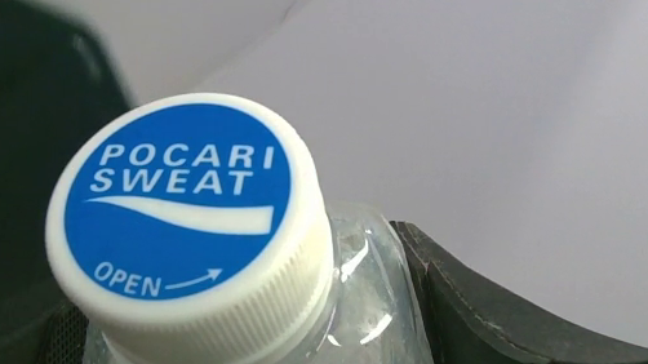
The blue label is at a depth of 7.8 centimeters.
For the fingers to line up with the blue label, the hand should shift 1.0 centimeters to the left.
